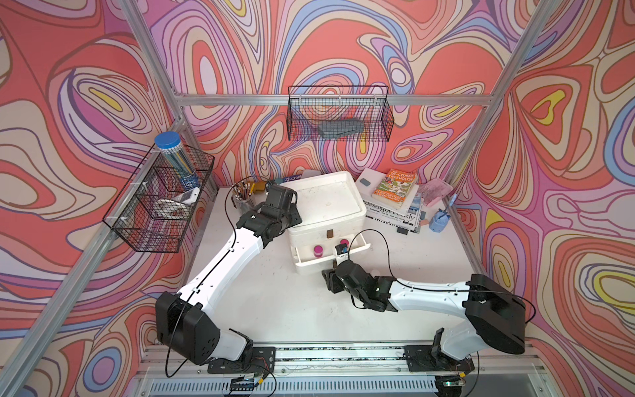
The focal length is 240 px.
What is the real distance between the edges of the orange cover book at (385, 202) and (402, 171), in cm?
19.9
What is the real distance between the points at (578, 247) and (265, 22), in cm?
109.0
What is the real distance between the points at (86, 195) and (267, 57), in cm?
65.9
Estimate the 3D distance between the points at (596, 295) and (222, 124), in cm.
127.9
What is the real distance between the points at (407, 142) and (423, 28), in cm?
42.0
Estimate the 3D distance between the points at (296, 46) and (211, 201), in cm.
78.1
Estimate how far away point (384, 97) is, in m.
0.890
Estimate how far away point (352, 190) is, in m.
0.875
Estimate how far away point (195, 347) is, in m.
0.406
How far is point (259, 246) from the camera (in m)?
0.529
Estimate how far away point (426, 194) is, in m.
1.188
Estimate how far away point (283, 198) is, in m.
0.604
